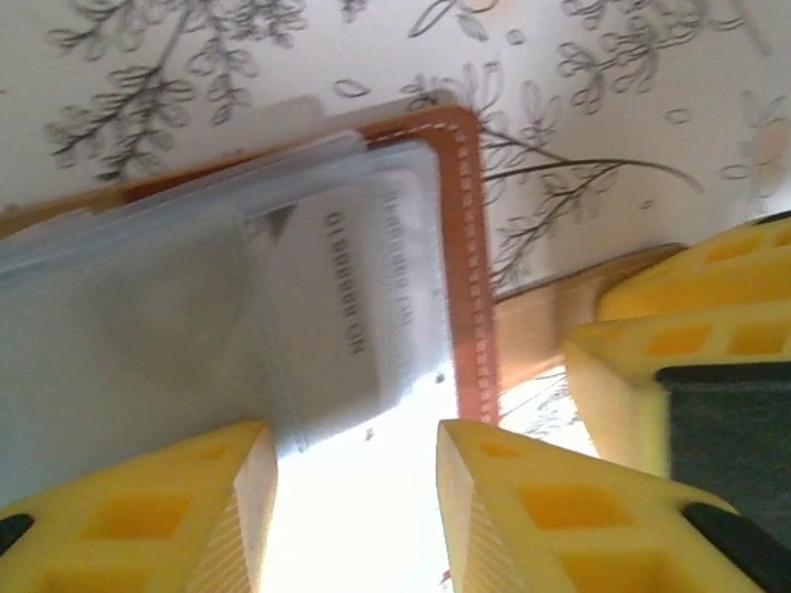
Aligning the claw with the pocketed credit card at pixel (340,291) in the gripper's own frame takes 3 mm to the left and 23 mm up.
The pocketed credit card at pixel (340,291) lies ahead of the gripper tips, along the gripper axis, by 8 mm.
